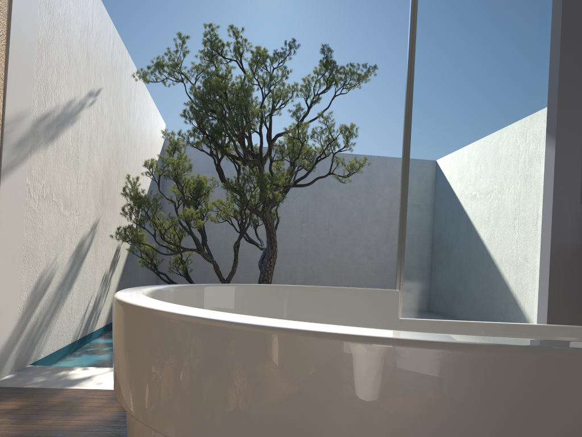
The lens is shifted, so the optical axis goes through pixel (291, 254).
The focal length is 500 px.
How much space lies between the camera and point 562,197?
301cm

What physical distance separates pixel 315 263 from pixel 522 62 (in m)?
6.01

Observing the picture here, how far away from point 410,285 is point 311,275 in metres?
5.88

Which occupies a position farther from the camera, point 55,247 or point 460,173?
point 55,247

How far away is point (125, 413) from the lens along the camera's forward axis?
240 centimetres

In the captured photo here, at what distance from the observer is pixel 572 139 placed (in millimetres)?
3020

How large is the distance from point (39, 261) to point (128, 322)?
317cm

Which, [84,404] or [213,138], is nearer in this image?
[84,404]

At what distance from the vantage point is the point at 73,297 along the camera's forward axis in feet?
13.7

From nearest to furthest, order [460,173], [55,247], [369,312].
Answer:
[369,312] → [460,173] → [55,247]

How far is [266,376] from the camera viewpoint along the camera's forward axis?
459 mm

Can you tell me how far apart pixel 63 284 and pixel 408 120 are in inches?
111

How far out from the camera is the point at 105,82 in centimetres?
477

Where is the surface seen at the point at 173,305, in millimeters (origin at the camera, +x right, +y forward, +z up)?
(-136, 581, -58)

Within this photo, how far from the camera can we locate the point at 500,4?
310cm

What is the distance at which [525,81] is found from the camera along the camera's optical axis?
311 cm

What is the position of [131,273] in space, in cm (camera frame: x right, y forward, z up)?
(-205, 643, -23)

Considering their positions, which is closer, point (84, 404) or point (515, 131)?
point (84, 404)

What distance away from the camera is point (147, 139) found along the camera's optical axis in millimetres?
7034

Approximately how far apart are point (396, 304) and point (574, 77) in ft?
8.38

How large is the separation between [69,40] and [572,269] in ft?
12.5

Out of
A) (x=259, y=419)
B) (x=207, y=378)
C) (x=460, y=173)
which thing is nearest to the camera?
(x=259, y=419)

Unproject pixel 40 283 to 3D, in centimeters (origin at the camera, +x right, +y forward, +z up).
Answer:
(-171, 342, -19)
